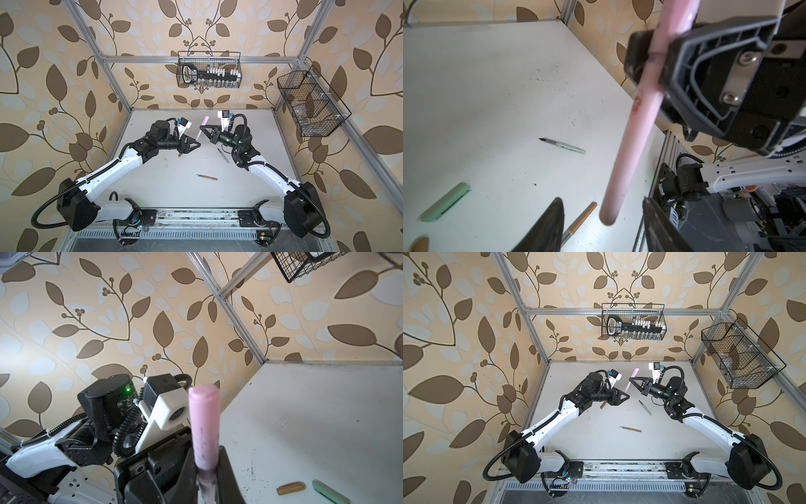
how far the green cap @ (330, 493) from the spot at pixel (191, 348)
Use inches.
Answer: about 25.6 in
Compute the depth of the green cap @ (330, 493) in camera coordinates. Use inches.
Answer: about 10.7 in
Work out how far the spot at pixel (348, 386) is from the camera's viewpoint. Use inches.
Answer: about 15.4 in
